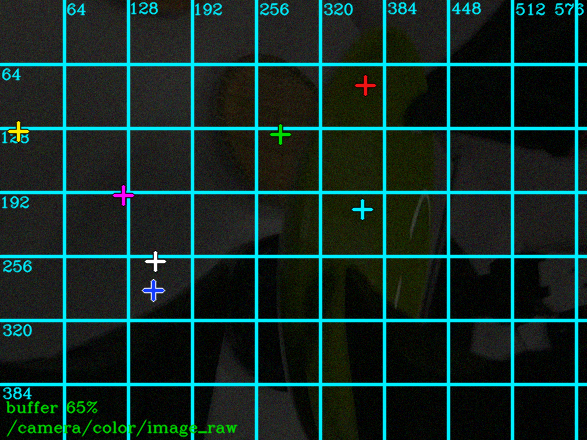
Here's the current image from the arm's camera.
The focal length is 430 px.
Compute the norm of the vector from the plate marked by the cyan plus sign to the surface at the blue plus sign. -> 22.3 centimetres.
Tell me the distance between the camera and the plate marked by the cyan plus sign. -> 18.3 centimetres.
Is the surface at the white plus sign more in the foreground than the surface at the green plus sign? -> Yep.
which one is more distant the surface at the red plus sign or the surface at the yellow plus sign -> The surface at the yellow plus sign.
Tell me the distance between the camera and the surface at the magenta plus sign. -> 34.6 centimetres.
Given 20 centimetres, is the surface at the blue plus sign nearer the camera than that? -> Nope.
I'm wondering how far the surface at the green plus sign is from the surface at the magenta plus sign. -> 19.4 centimetres.
